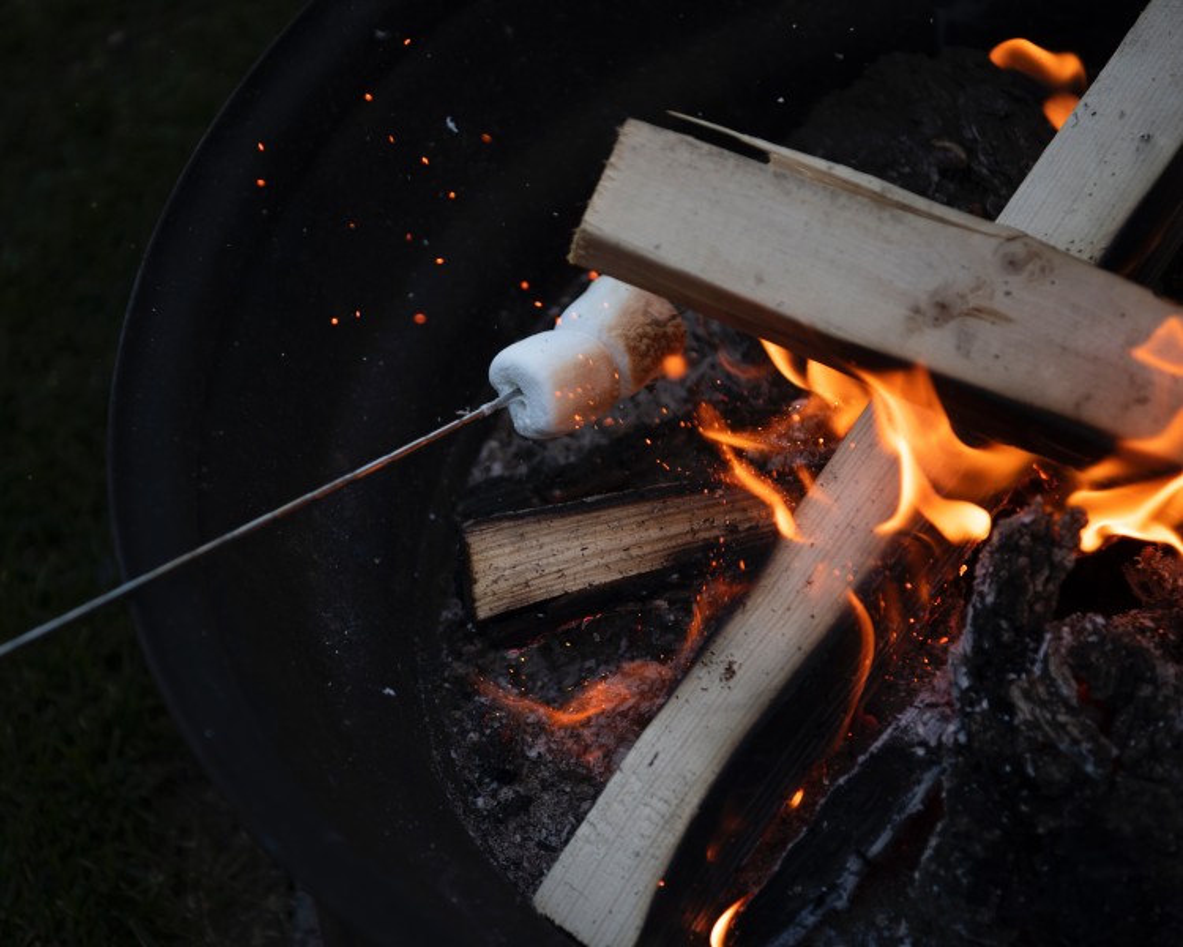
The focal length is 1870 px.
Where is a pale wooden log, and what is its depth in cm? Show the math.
Location: (601, 542)
Endpoints: (469, 570), (765, 507)
Size in the image = sqrt((765 - 469)**2 + (570 - 507)**2) = 303 px
Physical size ~ 11.5 cm
Depth = focal length * physical size / size in the image = 1870 * 11.5 / 303 = 71.0 cm
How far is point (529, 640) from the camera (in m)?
0.721
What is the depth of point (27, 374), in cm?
92.1
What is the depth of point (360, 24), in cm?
67.3
